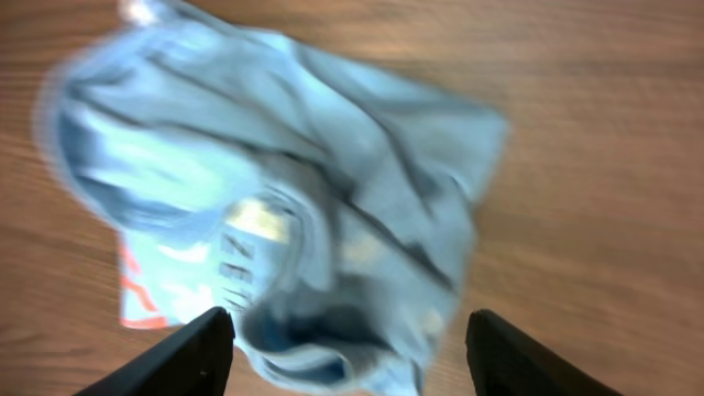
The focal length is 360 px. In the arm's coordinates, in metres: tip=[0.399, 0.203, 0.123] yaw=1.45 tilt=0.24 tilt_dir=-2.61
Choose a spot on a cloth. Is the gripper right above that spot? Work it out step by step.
Cloth: pixel (279, 168)
Spot straight below the gripper: (375, 227)
Offset right in the picture ≈ -0.043 m
Offset up in the picture ≈ 0.030 m
Picture right, in the arm's axes = (cos(yaw), sin(yaw)) = (cos(1.45), sin(1.45)) = (0.121, 0.993)
Picture up, in the arm's axes = (-sin(yaw), cos(yaw)) = (-0.993, 0.121)
Move = offset right × picture right + offset up × picture up = -0.043 × (0.121, 0.993) + 0.030 × (-0.993, 0.121) = (-0.035, -0.039) m
New position = tip + move = (0.399, 0.203) + (-0.035, -0.039) = (0.364, 0.164) m
Distance to move = √((-0.035)² + (-0.039)²) = 0.052 m
Lined up (within 0.02 m)? 0.052 ≥ 0.02, so no
